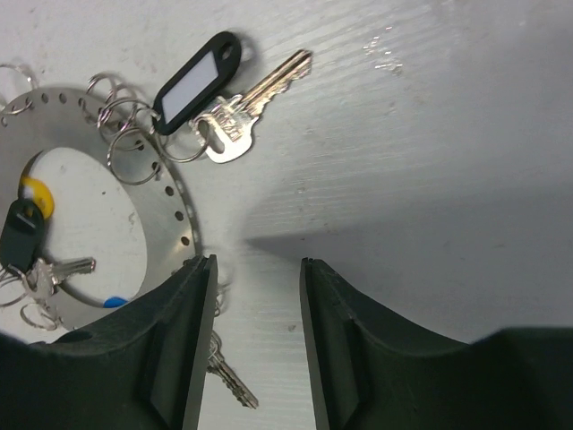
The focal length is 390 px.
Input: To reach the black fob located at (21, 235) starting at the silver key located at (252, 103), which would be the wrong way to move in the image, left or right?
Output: right
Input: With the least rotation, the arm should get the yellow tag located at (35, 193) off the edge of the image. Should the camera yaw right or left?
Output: right
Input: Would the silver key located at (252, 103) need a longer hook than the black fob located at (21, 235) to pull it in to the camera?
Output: no
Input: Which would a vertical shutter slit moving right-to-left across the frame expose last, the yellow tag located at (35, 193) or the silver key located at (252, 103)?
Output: the yellow tag
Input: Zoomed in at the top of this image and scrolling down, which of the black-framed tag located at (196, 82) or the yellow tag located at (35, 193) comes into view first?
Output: the black-framed tag
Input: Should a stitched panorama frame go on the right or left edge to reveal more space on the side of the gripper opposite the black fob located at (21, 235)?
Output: right
